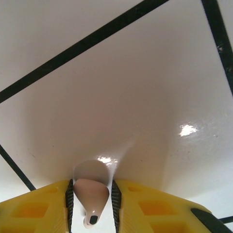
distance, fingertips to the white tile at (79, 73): 2.2 in.
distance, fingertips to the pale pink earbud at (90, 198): 0.2 in.
